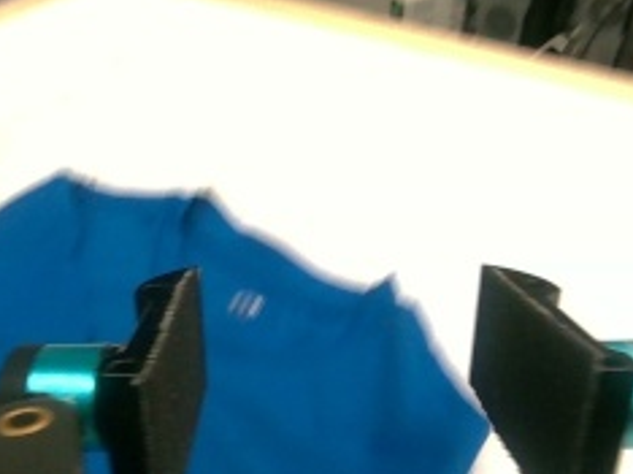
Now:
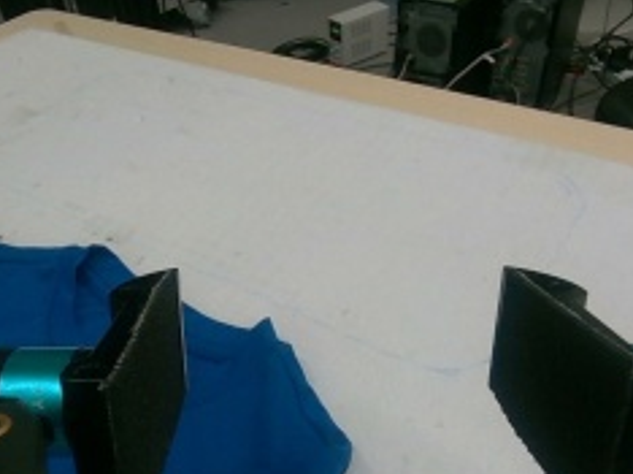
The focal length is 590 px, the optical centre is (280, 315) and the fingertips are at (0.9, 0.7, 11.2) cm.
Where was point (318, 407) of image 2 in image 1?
[450, 372]
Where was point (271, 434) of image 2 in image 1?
[401, 397]
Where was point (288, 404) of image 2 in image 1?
[419, 369]
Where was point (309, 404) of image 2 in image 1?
[440, 369]
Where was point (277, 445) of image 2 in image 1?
[408, 411]
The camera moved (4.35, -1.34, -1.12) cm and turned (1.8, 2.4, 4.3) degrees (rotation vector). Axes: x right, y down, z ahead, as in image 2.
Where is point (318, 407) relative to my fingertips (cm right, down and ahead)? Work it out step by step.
Match in image 1: (450, 372)
Lens distortion: small
Corrected for the turn = (450, 372) rotated by (-1.8, -2.4, -4.3) degrees = (428, 378)
Disparity in x = 428 - 318 = 110 px
Pixels from centre = 428 - 280 = 148 px
Depth = (focal length * move right - pixels from centre * move ahead) / disparity = (590 * 4.35 - 148 * (-1.12)) / 110 = (2566.5 - (-165.76)) / 110 = 2732.26 / 110 = 24.8 cm
Right of the camera = (x - centre x) * depth / focal length = (318 - 280) * 24.8 / 590 = 1.6 cm
Down from the camera = (y - centre y) * depth / focal length = (407 - 315) * 24.8 / 590 = 3.9 cm
From the fingertips = (right, down, depth) - fingertips = (1.6, 3.9, 24.8) - (0.9, 0.7, 11.2) = (0.7, 3.2, 13.6) cm
If I closed now, would that point be between the fingertips? no
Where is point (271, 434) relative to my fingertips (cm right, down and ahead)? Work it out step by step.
Match in image 1: (401, 397)
Lens distortion: small
Corrected for the turn = (401, 397) rotated by (-1.8, -2.4, -4.3) degrees = (382, 407)
Disparity in x = 382 - 271 = 111 px
Pixels from centre = 382 - 280 = 102 px
Depth = (focal length * move right - pixels from centre * move ahead) / disparity = (590 * 4.35 - 102 * (-1.12)) / 111 = (2566.5 - (-114.24)) / 111 = 2680.74 / 111 = 24.2 cm
Right of the camera = (x - centre x) * depth / focal length = (271 - 280) * 24.2 / 590 = -0.4 cm
Down from the camera = (y - centre y) * depth / focal length = (434 - 315) * 24.2 / 590 = 4.9 cm
From the fingertips = (right, down, depth) - fingertips = (-0.4, 4.9, 24.2) - (0.9, 0.7, 11.2) = (-1.3, 4.2, 13.0) cm
If I closed now, would that point be between the fingertips? no
